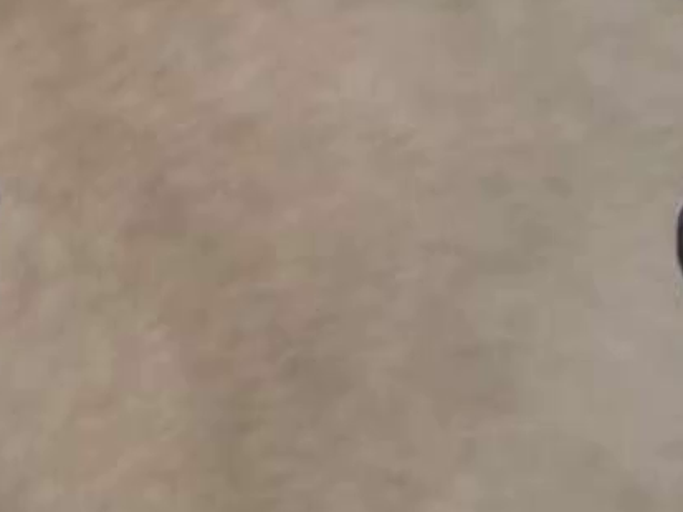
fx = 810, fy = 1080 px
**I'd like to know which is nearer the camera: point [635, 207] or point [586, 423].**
point [586, 423]

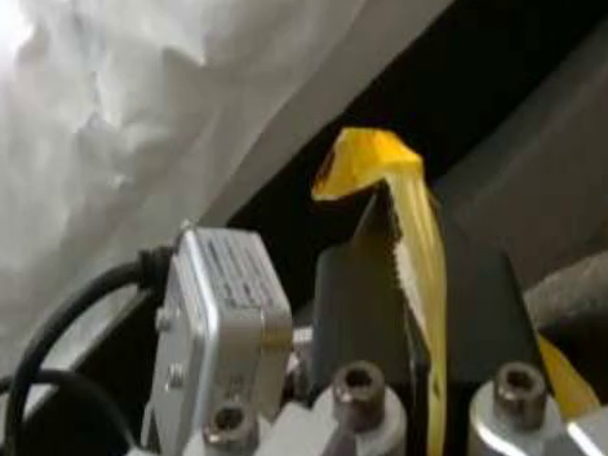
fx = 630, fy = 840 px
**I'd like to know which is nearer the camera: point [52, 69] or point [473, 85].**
point [52, 69]

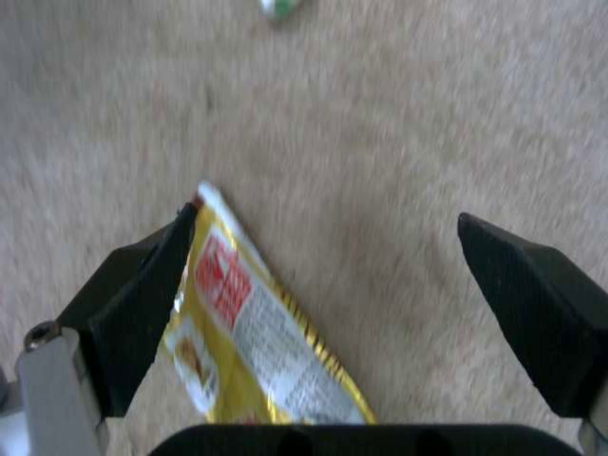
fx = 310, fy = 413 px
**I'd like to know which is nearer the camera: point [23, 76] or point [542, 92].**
point [23, 76]

